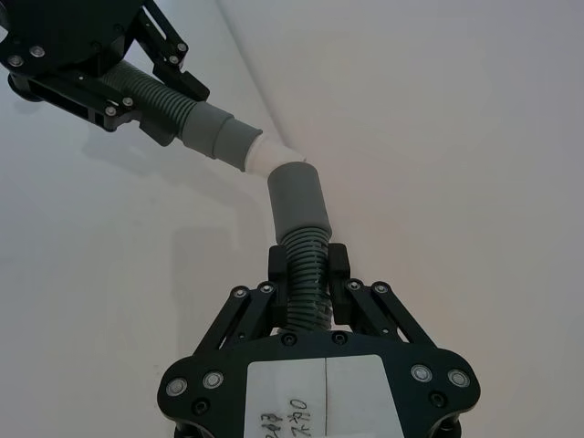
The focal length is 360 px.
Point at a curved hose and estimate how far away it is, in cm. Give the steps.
Location: (307, 244)
Opposite edges: (289, 279), (327, 278)
Span in pixels = sqrt((327 - 289)**2 + (279 - 278)**2) = 38 px
Actual span ~ 1.7 cm
Distance from the camera = focal length * actual span / span in pixels = 360 * 1.7 / 38 = 16.1 cm
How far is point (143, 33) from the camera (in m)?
0.18
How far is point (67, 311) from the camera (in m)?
0.23
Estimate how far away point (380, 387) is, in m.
0.10
